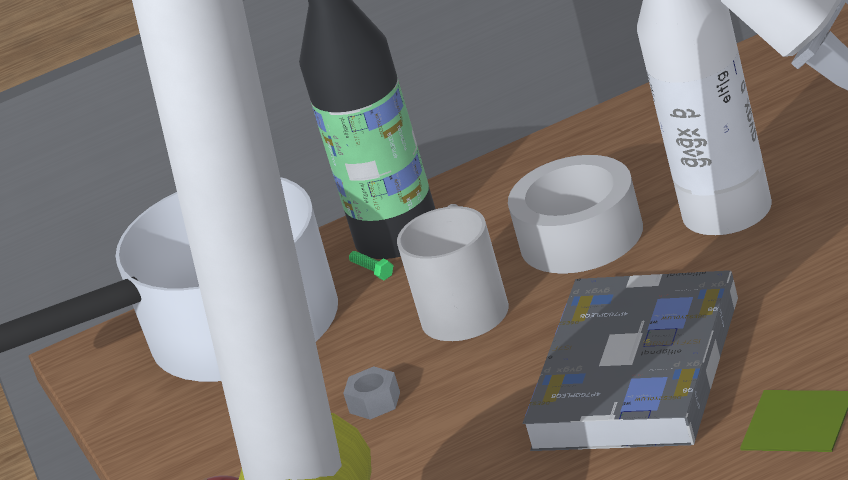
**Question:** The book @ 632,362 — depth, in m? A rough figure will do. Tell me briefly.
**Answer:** The book @ 632,362 sits about 2.6m away.

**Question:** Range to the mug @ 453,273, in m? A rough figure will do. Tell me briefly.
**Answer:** I'd say 2.7m.

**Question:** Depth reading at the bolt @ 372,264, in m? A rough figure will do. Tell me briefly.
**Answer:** The bolt @ 372,264 sits about 2.8m away.

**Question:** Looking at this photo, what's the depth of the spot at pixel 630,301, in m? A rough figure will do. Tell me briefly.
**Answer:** 2.6m.

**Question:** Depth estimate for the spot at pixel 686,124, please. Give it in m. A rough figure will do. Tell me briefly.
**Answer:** The spot at pixel 686,124 sits about 2.7m away.

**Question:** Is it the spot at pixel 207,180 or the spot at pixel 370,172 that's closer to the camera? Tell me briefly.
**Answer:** The spot at pixel 207,180, it seems.

